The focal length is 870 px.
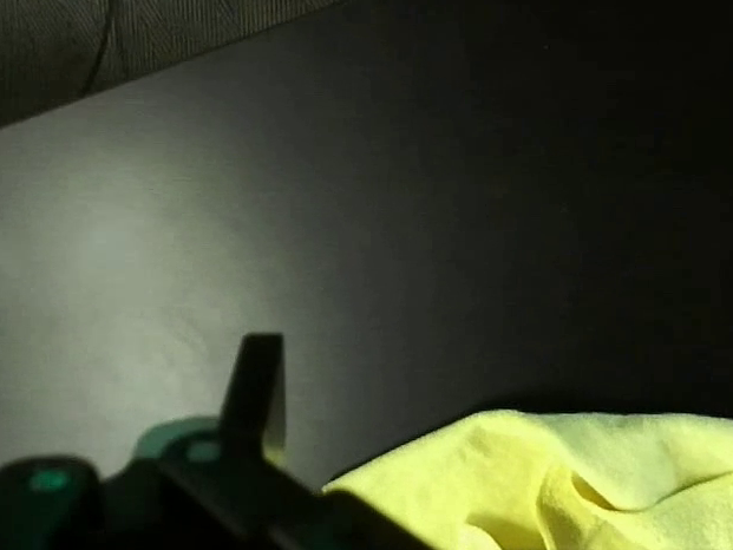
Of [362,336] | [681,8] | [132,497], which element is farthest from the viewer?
[362,336]

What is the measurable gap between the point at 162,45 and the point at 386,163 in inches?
36.15

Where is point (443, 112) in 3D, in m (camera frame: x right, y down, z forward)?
(0.050, -0.106, 0.561)

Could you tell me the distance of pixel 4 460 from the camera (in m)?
0.72

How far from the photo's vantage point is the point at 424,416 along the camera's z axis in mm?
618

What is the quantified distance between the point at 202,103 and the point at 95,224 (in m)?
0.13

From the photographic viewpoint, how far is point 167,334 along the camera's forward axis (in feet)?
2.15

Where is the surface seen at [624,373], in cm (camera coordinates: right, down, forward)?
(17.0, 6.5, 57.7)

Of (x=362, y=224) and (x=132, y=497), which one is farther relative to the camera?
(x=362, y=224)

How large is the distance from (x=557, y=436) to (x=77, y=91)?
1146 mm

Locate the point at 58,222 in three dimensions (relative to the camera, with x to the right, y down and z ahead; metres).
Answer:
(-0.231, -0.040, 0.645)

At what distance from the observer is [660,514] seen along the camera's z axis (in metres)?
0.54

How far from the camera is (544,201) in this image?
56.0 cm

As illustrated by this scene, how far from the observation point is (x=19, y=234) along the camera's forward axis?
655mm

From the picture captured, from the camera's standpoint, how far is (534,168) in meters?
0.56

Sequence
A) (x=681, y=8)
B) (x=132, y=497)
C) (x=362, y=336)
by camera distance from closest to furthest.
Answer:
(x=132, y=497) < (x=681, y=8) < (x=362, y=336)

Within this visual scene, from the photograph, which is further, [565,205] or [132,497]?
[565,205]

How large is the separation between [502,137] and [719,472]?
0.805 ft

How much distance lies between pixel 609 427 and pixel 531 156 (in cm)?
17.9

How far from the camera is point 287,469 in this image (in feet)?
2.15

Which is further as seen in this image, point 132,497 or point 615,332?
point 615,332

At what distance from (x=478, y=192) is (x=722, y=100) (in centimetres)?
15.7

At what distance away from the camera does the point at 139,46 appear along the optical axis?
4.558 feet
